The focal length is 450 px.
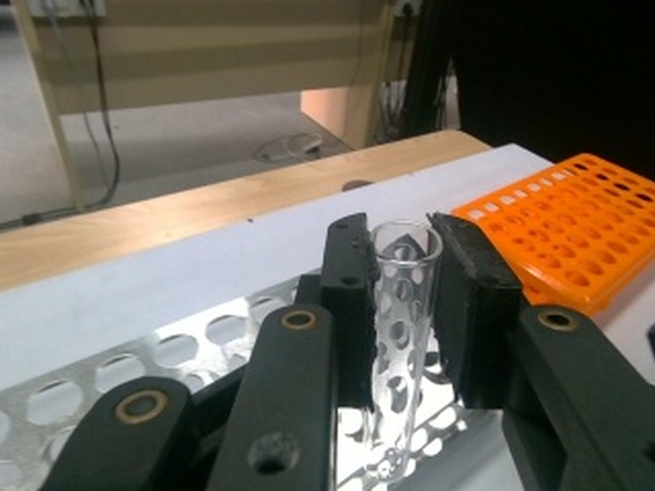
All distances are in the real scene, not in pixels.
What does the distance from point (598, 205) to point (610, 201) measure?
0.063 feet

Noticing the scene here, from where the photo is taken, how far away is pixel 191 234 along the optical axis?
413 millimetres

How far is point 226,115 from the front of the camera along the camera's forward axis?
2246 mm

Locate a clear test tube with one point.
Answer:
(402,338)

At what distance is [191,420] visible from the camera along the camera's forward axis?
0.063 metres

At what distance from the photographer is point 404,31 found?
1678 mm

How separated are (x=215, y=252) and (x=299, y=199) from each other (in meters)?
0.137

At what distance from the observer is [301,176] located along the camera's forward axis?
51.4cm

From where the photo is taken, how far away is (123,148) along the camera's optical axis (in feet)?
6.186

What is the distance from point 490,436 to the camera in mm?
255

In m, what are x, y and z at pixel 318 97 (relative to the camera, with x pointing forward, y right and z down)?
(2.166, -0.042, -0.722)

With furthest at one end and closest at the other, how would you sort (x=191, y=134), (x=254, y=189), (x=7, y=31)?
(x=7, y=31) → (x=191, y=134) → (x=254, y=189)

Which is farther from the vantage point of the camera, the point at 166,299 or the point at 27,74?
the point at 27,74

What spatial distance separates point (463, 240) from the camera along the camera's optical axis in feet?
0.315

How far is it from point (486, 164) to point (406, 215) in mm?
175

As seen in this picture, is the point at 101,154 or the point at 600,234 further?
the point at 101,154

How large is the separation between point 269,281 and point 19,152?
6.303 ft

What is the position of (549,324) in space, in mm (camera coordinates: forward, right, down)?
(73, 38, 13)
